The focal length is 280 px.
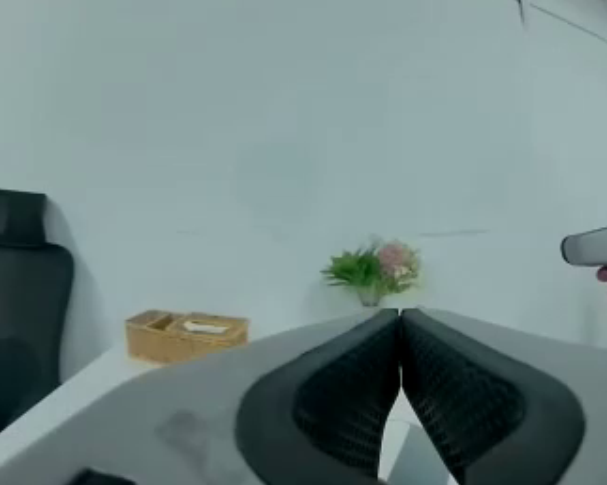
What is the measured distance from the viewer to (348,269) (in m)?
0.735

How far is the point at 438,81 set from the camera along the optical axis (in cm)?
77.4

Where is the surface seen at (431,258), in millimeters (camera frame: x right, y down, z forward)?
(395, 63, 847)

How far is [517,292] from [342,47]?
3.508 feet

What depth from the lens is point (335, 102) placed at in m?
0.788

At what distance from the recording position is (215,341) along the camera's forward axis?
2.166ft

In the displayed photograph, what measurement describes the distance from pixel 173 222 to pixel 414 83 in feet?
2.808

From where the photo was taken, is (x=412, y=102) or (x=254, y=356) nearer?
(x=254, y=356)

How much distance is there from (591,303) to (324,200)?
1256 millimetres

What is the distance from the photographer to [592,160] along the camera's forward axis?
0.797 m

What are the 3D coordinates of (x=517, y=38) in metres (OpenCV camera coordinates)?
(0.846, -0.821, 0.737)

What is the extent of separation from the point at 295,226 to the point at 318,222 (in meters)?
0.065

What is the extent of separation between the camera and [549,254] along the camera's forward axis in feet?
2.783

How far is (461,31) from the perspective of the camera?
29.29 inches

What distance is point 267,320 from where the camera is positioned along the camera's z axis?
0.863 m

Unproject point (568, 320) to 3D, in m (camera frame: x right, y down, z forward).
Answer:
(1.055, 0.406, 0.879)

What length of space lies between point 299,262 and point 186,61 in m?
0.695

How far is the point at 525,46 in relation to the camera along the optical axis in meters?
0.740

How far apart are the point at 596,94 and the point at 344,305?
1.509m

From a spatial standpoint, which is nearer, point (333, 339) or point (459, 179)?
point (333, 339)

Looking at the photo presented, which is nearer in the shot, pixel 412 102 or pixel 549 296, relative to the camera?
pixel 412 102
